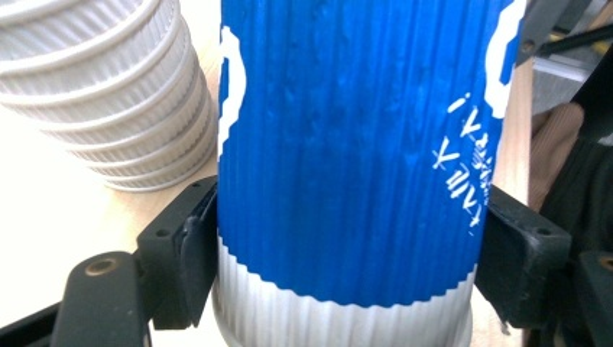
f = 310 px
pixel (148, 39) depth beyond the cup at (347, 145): 5.9 cm.
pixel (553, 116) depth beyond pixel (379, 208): 23.2 cm.
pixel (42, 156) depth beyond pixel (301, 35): 13.1 cm.
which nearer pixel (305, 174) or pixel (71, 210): Pixel (305, 174).
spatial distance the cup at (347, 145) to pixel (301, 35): 1.7 cm.
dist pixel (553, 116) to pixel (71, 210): 37.4 cm.
